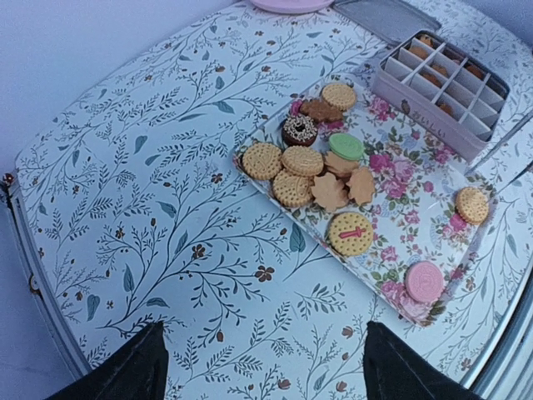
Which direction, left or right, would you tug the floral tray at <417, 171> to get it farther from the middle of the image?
Right

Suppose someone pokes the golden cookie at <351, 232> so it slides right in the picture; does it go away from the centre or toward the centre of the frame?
Away from the centre

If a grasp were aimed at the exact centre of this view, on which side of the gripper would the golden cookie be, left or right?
Right

